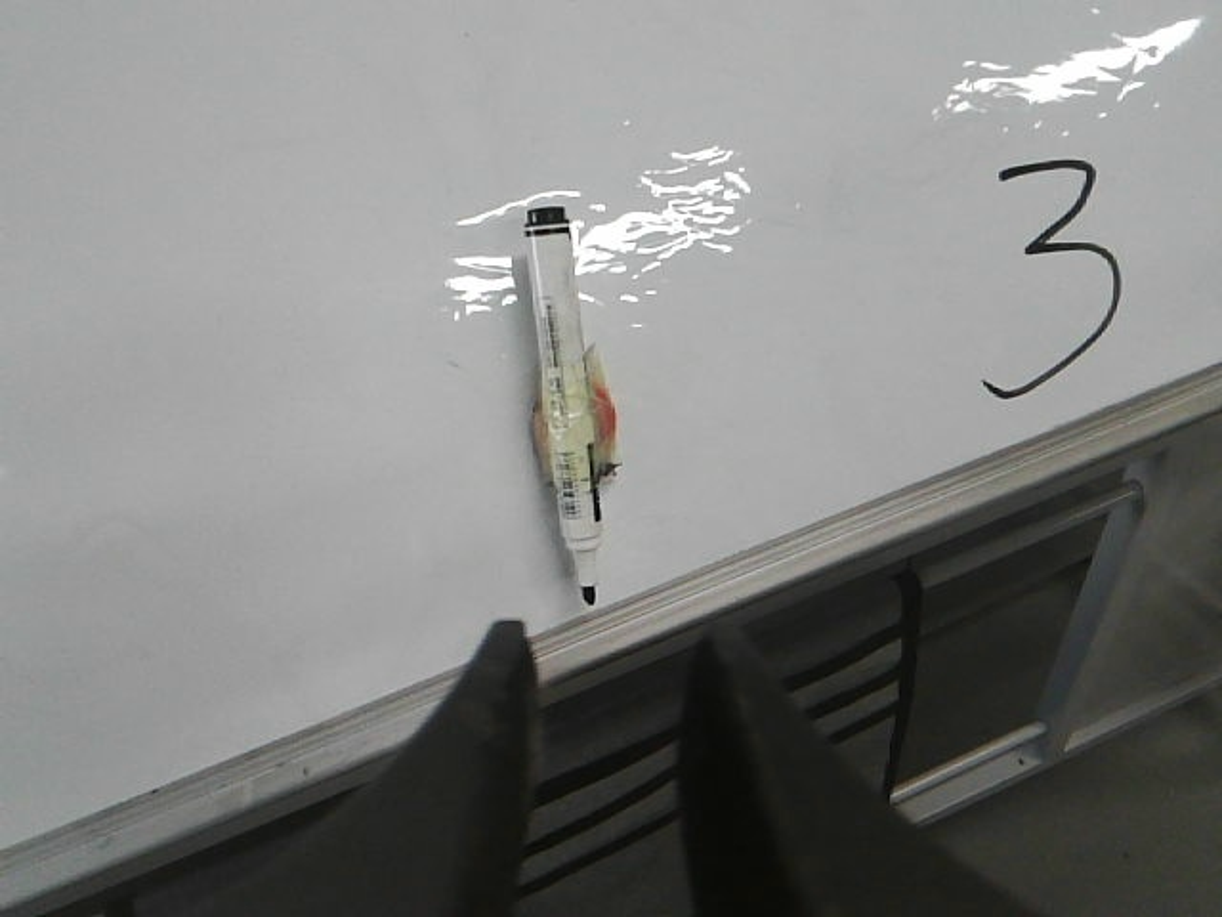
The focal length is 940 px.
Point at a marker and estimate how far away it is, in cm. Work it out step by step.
Position in the image: (548, 243)
Opposite edges: (547, 206), (586, 602)
Size in the image = sqrt((586 - 547)^2 + (602 - 206)^2) = 398 px
True size ≈ 13.6 cm
Depth = focal length * true size / size in the image = 940 * 13.6 / 398 = 32.1 cm
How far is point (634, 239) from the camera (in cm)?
33.4
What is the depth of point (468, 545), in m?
0.333
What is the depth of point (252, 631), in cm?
32.0
